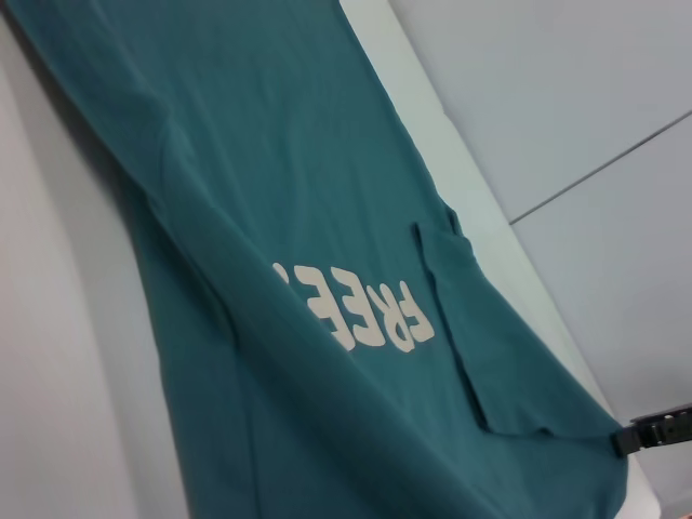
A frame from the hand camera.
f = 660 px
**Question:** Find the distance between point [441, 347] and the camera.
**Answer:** Depth: 0.485 m.

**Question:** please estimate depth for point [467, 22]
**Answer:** Around 0.980 m.

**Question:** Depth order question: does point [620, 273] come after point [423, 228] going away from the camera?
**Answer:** Yes.

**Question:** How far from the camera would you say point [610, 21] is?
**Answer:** About 0.875 m from the camera.

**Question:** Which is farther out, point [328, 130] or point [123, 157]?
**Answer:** I'd go with point [328, 130].

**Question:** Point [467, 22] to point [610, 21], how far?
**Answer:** Just about 0.201 m.

